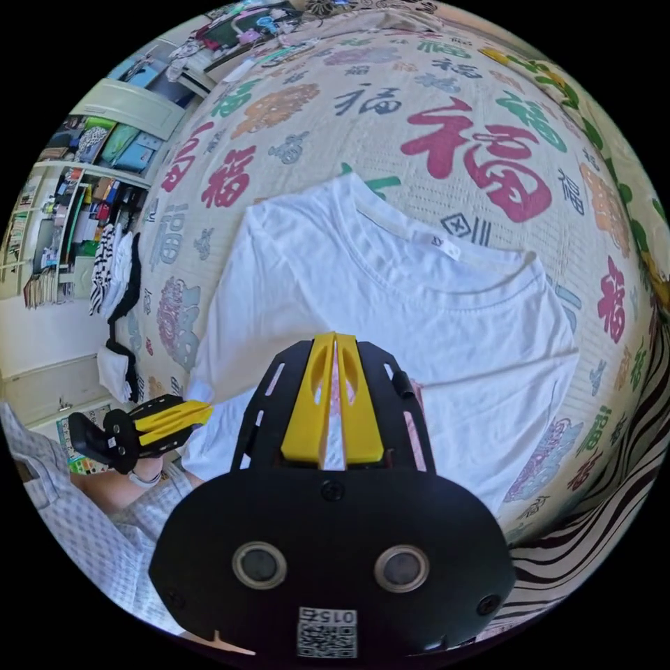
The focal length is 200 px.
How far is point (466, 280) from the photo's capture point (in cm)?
16.1

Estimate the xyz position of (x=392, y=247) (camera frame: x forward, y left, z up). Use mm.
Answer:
(176, -54, 91)

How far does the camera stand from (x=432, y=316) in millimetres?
176

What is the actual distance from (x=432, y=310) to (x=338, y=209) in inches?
5.65

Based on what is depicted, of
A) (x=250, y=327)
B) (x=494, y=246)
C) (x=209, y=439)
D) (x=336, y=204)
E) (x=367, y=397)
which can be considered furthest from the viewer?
(x=209, y=439)

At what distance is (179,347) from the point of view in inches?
11.95

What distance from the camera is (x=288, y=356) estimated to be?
0.324 ft

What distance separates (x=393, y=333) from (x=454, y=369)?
0.242 ft

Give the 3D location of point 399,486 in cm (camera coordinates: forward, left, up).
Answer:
(4.5, -1.7, -4.1)

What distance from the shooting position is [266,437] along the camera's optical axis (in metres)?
0.06

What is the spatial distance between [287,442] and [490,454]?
0.851ft

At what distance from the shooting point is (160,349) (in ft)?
1.09

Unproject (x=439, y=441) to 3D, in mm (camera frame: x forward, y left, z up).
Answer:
(191, -117, -116)

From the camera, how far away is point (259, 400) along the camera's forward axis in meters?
0.08

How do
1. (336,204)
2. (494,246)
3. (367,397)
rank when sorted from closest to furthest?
(367,397) < (494,246) < (336,204)

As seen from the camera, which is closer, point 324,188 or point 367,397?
point 367,397

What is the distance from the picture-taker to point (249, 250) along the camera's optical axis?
0.738 ft

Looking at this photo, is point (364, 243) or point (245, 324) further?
point (245, 324)

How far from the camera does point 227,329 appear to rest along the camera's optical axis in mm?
254

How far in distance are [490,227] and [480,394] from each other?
0.573 ft

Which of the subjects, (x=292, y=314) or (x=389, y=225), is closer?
(x=389, y=225)

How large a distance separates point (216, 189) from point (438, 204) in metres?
0.34

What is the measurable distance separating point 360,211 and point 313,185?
71 millimetres
